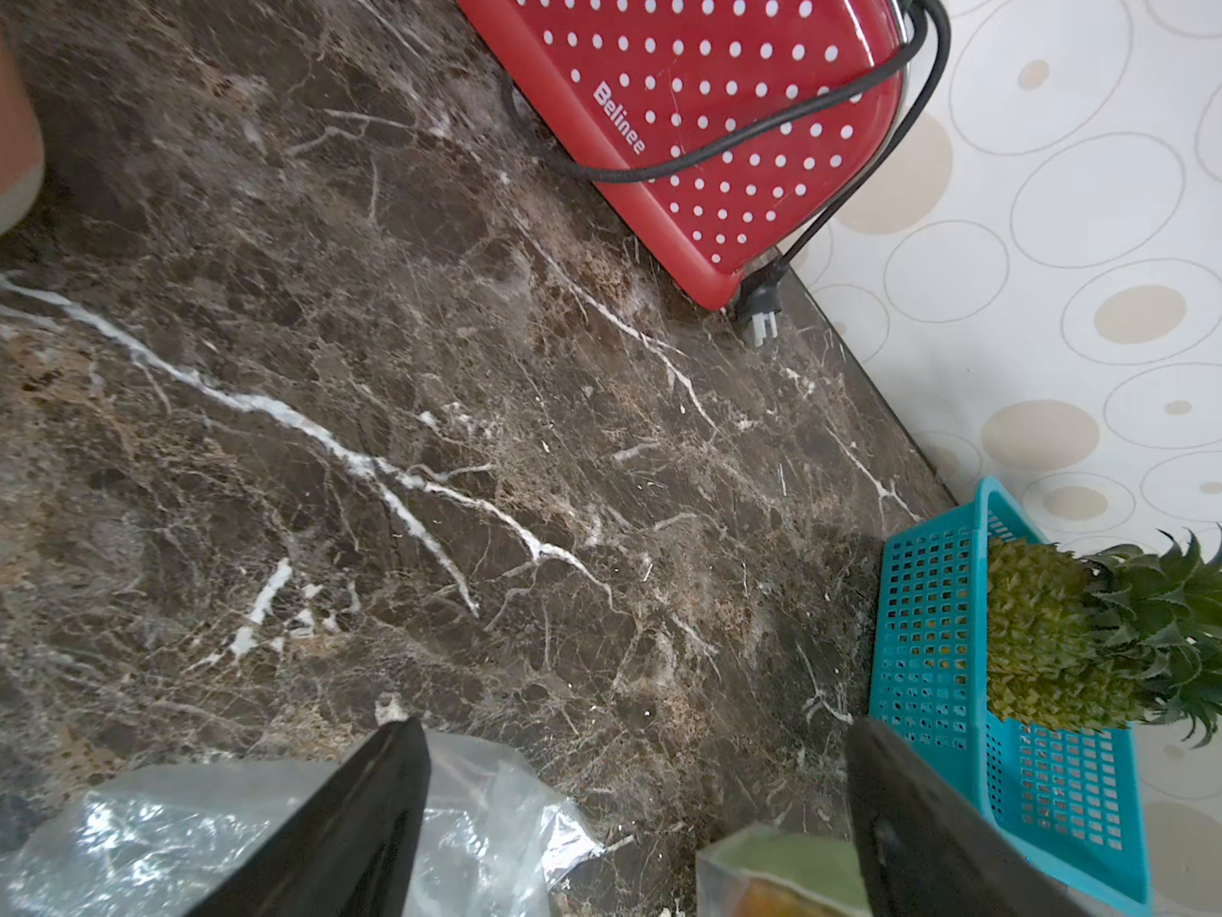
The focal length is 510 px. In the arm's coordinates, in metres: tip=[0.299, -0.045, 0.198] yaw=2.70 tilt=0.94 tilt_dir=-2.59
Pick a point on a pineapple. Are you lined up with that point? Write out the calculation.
Pineapple: at (1128, 635)
Going straight down, the gripper lands at: (387, 667)
Offset right in the picture ≈ 0.447 m
Offset up in the picture ≈ 0.009 m
Picture right, in the arm's axes = (cos(yaw), sin(yaw)) = (cos(2.70), sin(2.70)) = (-0.904, 0.427)
Picture up, in the arm's axes = (-sin(yaw), cos(yaw)) = (-0.427, -0.904)
Move = offset right * picture right + offset up * picture up = 0.447 * (-0.904, 0.427) + 0.009 * (-0.427, -0.904) = (-0.408, 0.183) m
Target = tip + move = (0.299, -0.045) + (-0.408, 0.183) = (-0.109, 0.138) m
Length of the move = sqrt((-0.408)^2 + 0.183^2) = 0.447 m
Lined up (within 0.02 m)? 0.447 >= 0.02, so no
